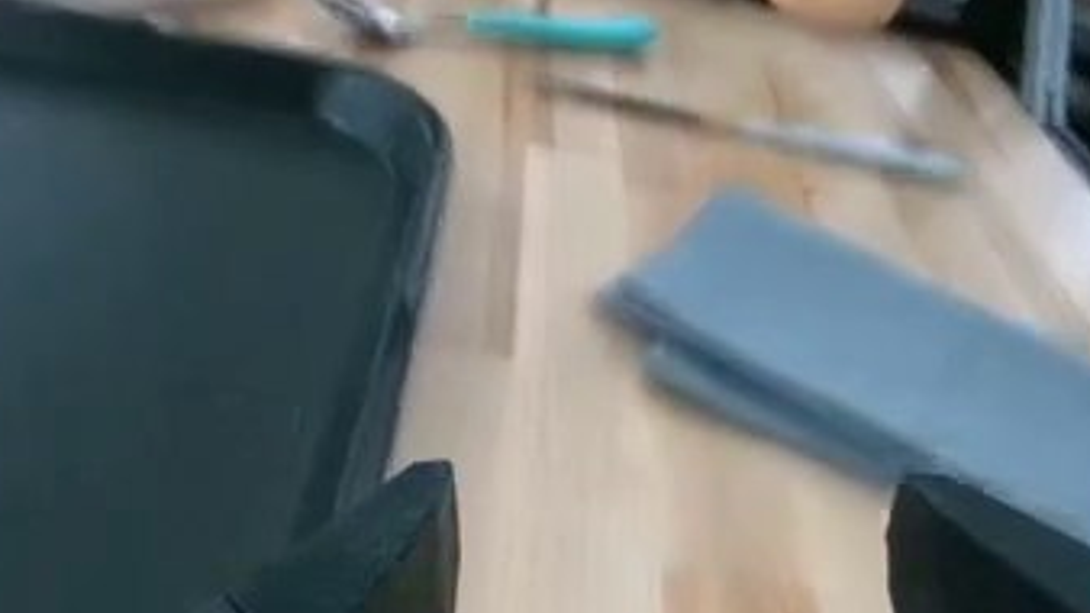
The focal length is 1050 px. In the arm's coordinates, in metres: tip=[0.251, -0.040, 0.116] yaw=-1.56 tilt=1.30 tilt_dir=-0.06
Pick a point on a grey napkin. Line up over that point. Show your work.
Grey napkin: at (811, 343)
Spot straight below the gripper: below the image
Error right in the image ≈ 0.080 m
Error up in the image ≈ 0.169 m
Image right, in the arm's axes = (cos(yaw), sin(yaw)) = (cos(-1.56), sin(-1.56)) = (0.011, -1.000)
Image up, in the arm's axes = (-sin(yaw), cos(yaw)) = (1.000, 0.011)
Move = error right · image right + error up · image up = 0.080 · (0.011, -1.000) + 0.169 · (1.000, 0.011) = (0.170, -0.078) m
Goal = tip + move = (0.251, -0.040) + (0.170, -0.078) = (0.421, -0.118) m
Length of the move = √(0.170² + (-0.078)²) = 0.187 m
Lined up already (within 0.02 m)? 0.187 ≥ 0.02, so no
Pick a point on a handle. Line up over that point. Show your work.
Handle: at (611, 37)
Spot straight below the gripper: below the image
Error right in the image ≈ 0.019 m
Error up in the image ≈ 0.336 m
Image right, in the arm's axes = (cos(yaw), sin(yaw)) = (cos(-1.56), sin(-1.56)) = (0.011, -1.000)
Image up, in the arm's axes = (-sin(yaw), cos(yaw)) = (1.000, 0.011)
Move = error right · image right + error up · image up = 0.019 · (0.011, -1.000) + 0.336 · (1.000, 0.011) = (0.336, -0.015) m
Goal = tip + move = (0.251, -0.040) + (0.336, -0.015) = (0.587, -0.055) m
Length of the move = √(0.336² + (-0.015)²) = 0.336 m
Lined up already (within 0.02 m)? 0.336 ≥ 0.02, so no
